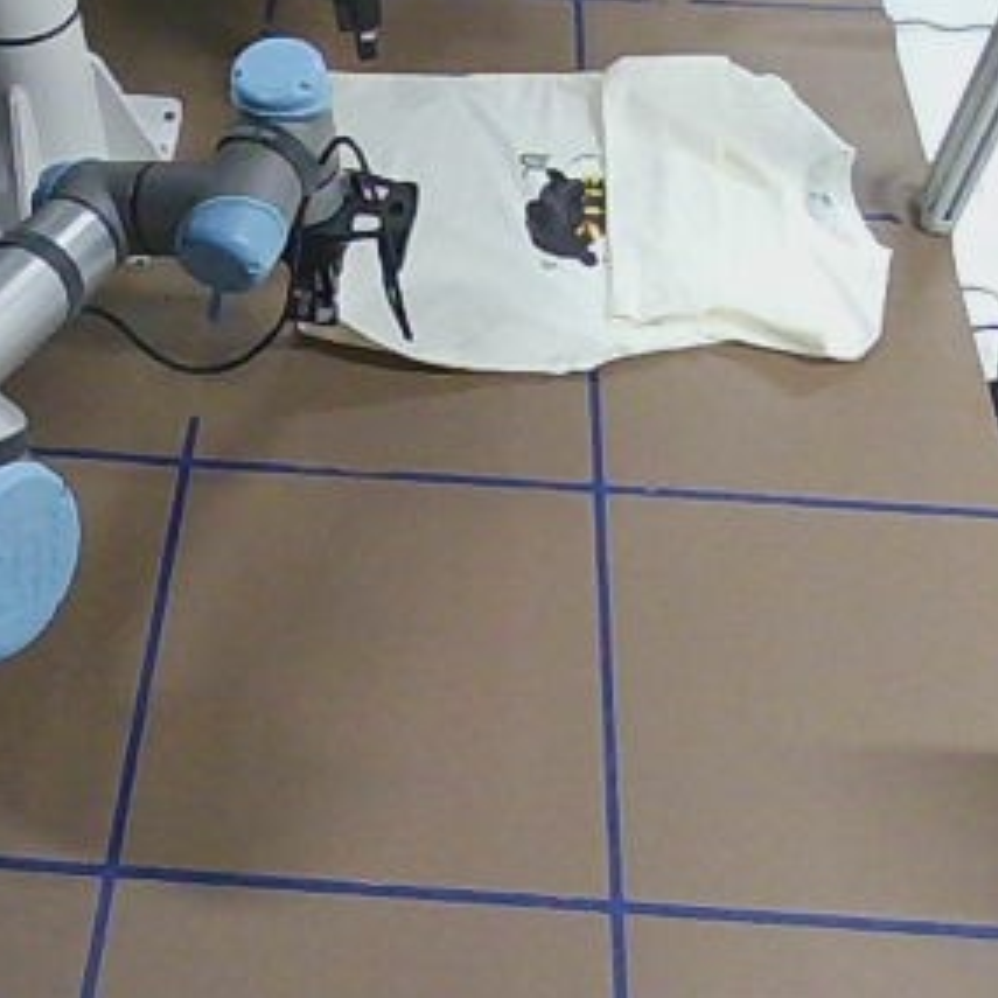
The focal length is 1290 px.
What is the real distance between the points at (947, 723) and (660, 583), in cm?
26.5
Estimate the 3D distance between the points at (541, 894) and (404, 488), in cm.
40.1
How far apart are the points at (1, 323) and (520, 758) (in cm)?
54.0
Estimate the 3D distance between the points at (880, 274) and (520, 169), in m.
0.41
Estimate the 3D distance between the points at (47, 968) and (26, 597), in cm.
39.5
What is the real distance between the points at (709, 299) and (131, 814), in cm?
78.0
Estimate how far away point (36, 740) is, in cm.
108.5
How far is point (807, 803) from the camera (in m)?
1.06
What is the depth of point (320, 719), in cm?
109.7
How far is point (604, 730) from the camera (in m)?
1.09
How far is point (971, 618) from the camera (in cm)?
115.6
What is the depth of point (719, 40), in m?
1.64
